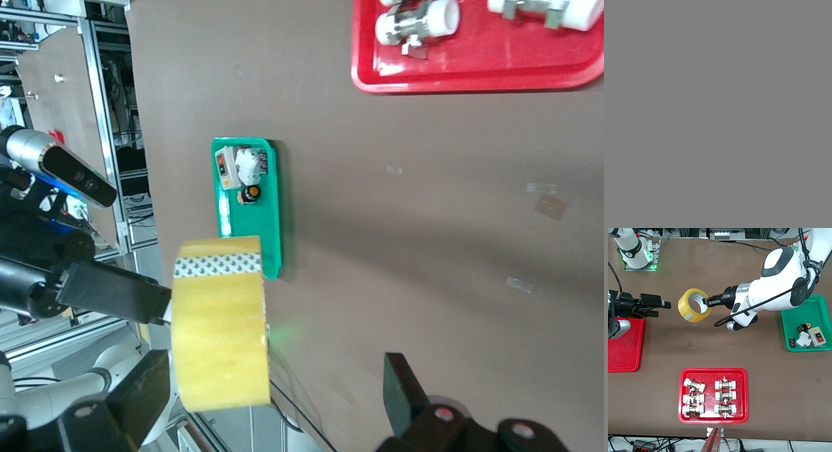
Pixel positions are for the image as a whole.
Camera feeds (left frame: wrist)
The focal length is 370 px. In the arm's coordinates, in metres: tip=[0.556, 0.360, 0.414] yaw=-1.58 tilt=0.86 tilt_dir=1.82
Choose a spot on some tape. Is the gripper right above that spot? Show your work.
Tape: at (222, 325)
Spot straight below the gripper: (556, 201)
Gap right in the image ≈ -0.052 m
Gap up in the image ≈ -0.006 m
Image right, in the arm's axes = (cos(yaw), sin(yaw)) = (cos(-1.58), sin(-1.58)) = (-0.009, -1.000)
Image up, in the arm's axes = (-sin(yaw), cos(yaw)) = (1.000, -0.009)
Move = gap right × image right + gap up × image up = -0.052 × (-0.009, -1.000) + (-0.006) × (1.000, -0.009) = (-0.006, 0.052) m
Target = tip + move = (0.556, 0.360) + (-0.006, 0.052) = (0.550, 0.412) m
Length of the move = √((-0.006)² + 0.052²) = 0.052 m
Lined up (within 0.02 m)? 0.052 ≥ 0.02, so no
